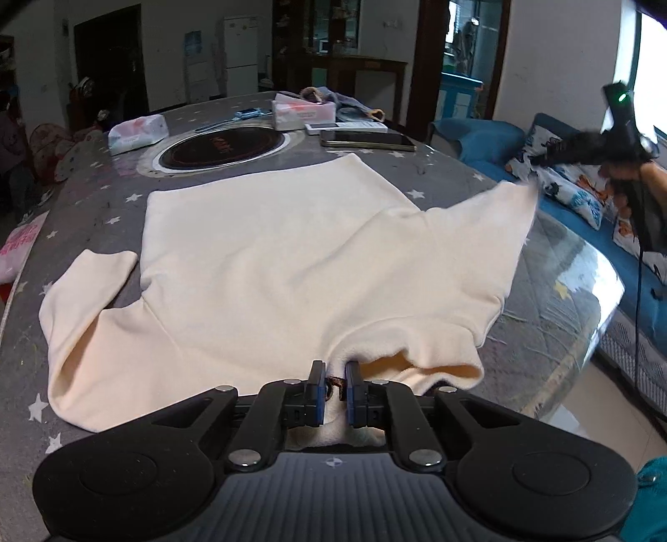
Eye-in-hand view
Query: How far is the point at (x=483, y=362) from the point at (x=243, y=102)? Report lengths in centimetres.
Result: ~97.2 centimetres
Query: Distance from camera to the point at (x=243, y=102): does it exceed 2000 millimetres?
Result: No
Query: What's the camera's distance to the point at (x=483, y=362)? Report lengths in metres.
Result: ~0.191 metres
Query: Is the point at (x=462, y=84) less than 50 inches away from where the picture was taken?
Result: No
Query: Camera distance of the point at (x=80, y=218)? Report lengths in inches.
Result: ~12.5 inches
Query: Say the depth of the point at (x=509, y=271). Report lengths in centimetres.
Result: ~21.6 centimetres
